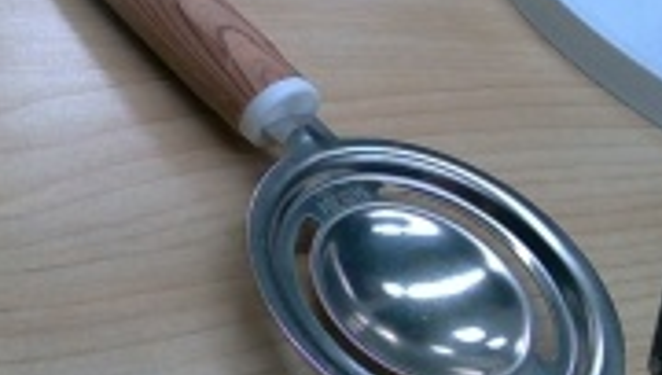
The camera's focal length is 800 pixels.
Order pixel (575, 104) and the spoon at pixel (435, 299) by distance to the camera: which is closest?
It's the spoon at pixel (435, 299).

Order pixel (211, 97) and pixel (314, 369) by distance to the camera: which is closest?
It's pixel (314, 369).

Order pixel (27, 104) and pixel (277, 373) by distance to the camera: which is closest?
It's pixel (277, 373).

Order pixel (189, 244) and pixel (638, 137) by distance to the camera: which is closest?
It's pixel (189, 244).

